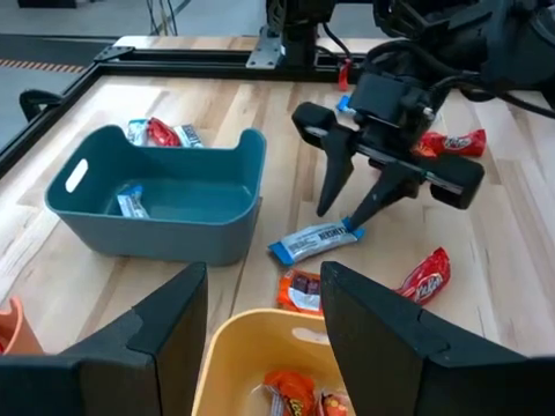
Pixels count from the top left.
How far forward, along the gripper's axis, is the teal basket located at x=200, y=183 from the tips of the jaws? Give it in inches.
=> Approximately 13.4 inches.
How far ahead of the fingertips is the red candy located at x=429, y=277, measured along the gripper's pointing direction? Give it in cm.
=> Approximately 18.7 centimetres.
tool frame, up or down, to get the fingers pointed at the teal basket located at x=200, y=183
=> Down.
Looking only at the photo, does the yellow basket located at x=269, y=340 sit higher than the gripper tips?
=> No.
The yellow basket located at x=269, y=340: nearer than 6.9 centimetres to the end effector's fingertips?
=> No.
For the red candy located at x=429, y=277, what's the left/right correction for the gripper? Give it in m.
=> 0.161 metres to the right.
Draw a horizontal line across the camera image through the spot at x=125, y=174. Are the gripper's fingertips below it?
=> Yes.
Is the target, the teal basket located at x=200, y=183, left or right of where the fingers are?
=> Left.
